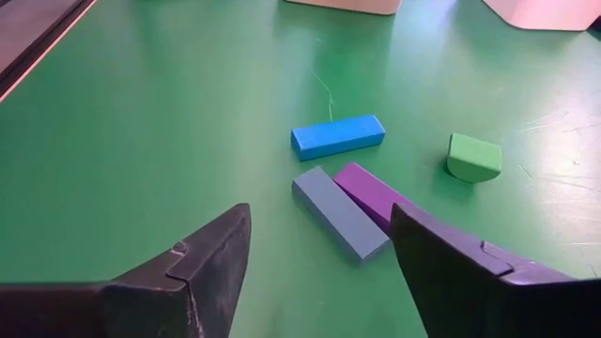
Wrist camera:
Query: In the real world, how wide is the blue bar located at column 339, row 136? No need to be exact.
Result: 3 cm
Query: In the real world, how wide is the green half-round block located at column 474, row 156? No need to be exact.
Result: 4 cm
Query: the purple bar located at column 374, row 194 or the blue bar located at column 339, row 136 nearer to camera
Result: The purple bar
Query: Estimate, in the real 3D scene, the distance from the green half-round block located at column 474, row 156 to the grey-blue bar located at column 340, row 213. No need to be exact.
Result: 12 cm
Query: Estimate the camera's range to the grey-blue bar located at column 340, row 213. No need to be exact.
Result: 20 cm
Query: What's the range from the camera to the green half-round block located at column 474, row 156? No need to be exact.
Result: 23 cm
